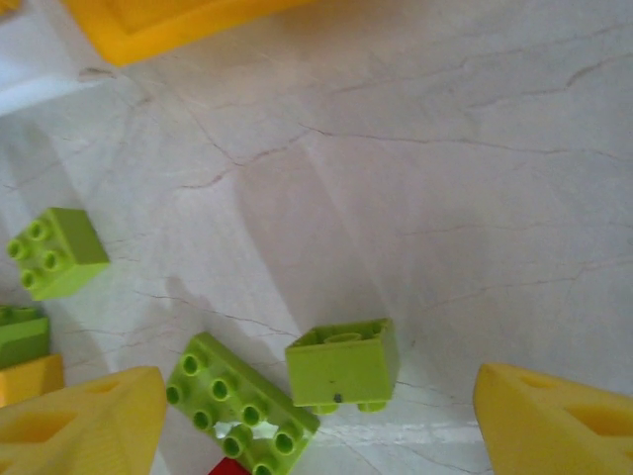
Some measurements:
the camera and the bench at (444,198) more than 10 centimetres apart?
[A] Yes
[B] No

A

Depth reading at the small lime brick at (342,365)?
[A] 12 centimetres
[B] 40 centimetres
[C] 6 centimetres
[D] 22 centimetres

A

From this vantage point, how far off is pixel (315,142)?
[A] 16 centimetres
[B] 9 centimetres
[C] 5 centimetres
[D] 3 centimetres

A

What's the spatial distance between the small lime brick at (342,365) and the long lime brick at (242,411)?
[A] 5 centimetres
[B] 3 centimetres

A

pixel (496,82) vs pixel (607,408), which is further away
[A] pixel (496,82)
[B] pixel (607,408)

A

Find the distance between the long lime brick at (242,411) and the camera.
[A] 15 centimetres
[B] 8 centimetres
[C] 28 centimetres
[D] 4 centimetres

A

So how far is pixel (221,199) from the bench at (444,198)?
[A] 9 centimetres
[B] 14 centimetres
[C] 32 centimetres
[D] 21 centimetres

A

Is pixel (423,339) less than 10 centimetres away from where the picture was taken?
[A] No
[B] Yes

A

